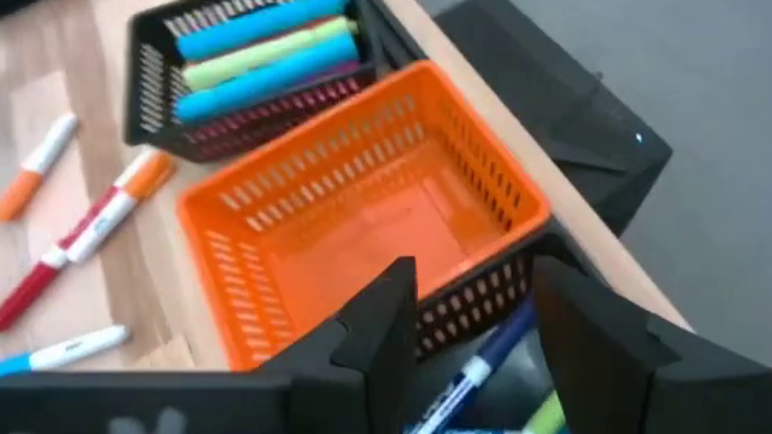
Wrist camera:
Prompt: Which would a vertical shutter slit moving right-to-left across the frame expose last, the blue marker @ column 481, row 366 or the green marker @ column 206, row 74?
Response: the green marker

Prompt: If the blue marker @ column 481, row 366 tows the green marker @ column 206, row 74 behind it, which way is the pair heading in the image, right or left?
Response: right

